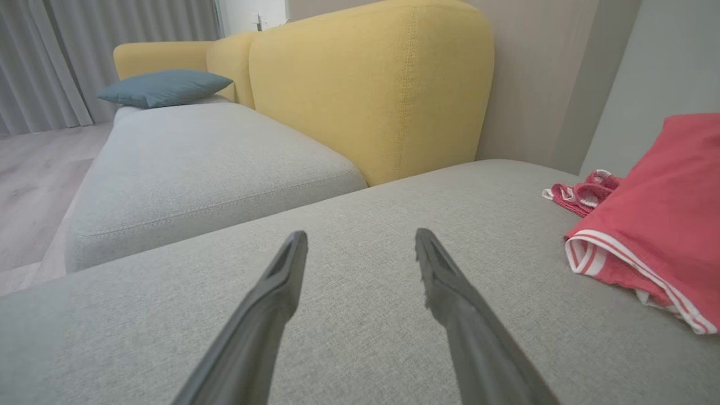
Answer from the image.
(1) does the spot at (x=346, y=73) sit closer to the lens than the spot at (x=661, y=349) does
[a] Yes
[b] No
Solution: [b]
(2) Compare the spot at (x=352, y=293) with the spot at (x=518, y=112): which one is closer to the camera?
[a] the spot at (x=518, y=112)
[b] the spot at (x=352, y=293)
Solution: [b]
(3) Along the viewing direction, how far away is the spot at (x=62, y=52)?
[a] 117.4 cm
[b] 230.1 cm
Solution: [b]
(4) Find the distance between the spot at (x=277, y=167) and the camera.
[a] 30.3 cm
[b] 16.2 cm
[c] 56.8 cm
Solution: [c]
